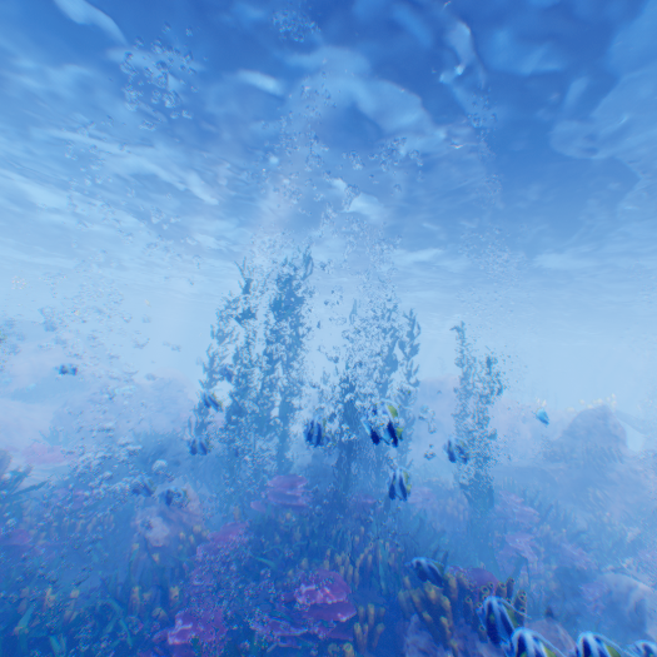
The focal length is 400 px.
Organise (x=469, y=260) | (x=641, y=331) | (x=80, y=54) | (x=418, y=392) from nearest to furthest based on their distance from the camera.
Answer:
(x=80, y=54), (x=469, y=260), (x=418, y=392), (x=641, y=331)

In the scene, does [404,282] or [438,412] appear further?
[404,282]

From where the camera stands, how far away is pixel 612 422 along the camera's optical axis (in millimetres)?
17253

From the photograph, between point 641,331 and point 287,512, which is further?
point 641,331

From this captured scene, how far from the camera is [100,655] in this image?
21.7ft

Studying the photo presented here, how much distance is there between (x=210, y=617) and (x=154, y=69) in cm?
1310

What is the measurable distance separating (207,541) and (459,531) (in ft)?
26.2

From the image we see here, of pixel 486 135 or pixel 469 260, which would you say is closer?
pixel 486 135

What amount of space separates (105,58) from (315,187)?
8.43 meters

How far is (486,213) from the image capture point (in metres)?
17.6

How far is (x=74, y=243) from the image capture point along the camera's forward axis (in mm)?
32278

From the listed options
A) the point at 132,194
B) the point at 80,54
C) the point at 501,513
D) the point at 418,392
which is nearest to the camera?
the point at 80,54

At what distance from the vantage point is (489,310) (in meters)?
39.8

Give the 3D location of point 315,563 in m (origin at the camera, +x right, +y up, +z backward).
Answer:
(-0.22, -4.81, -8.59)

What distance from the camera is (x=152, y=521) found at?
1037 centimetres

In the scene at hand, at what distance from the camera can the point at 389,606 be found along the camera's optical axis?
775 centimetres

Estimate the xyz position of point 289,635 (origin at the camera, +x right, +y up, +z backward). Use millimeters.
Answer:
(-598, -4970, -6908)

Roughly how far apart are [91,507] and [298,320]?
7.78 m

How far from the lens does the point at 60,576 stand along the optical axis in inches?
363

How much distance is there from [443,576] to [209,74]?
514 inches

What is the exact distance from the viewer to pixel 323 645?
6.84 metres

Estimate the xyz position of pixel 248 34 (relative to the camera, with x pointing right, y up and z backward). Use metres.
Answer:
(-1.94, 7.22, -9.53)

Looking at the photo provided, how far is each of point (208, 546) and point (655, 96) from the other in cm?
1521
